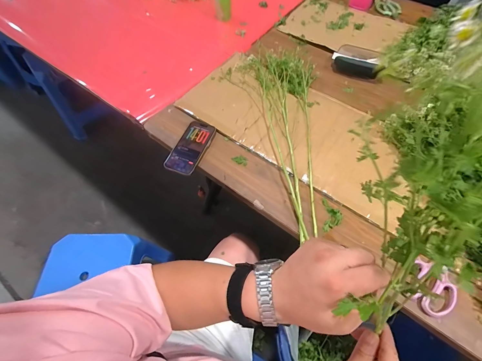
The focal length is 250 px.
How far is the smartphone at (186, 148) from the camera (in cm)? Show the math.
Edges: (205, 124), (175, 172)
Real size across the line of sight ≈ 15.0 cm
Size in pixels = √((205 − 175)² + (172 − 124)²) = 57 px
Distance from the camera = focal length × real size ÷ size in pixels = 250 × 15.0 ÷ 57 = 65.8 cm
